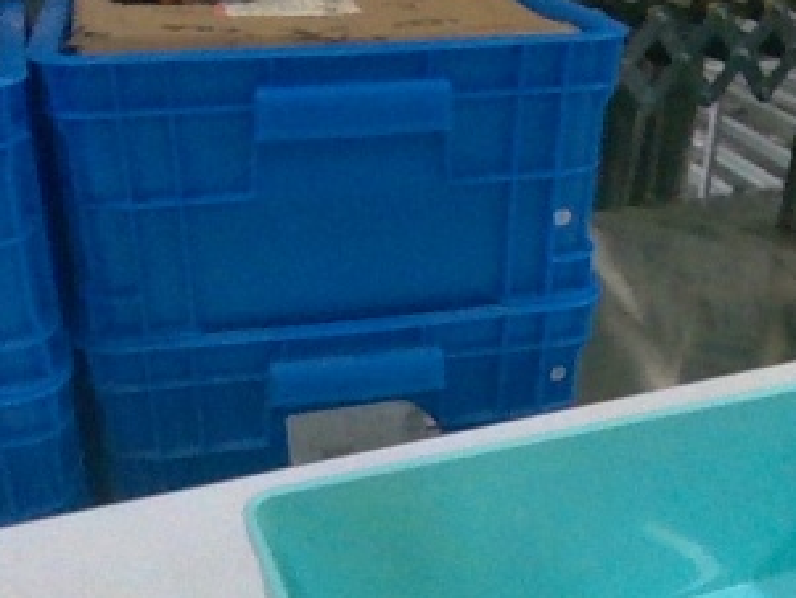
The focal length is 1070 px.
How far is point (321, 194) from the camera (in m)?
0.589
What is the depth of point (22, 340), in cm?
54.8
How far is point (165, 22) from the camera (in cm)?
65.0
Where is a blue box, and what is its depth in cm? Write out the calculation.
Pixel: (305, 183)
Edges: (57, 166), (601, 111)
Size in the image = √((601 - 57)² + (166 - 111)²) = 547 px
Actual size ≈ 30.3 cm
Distance from the camera = focal length · actual size / size in the image = 1070 · 30.3 / 547 = 59.3 cm
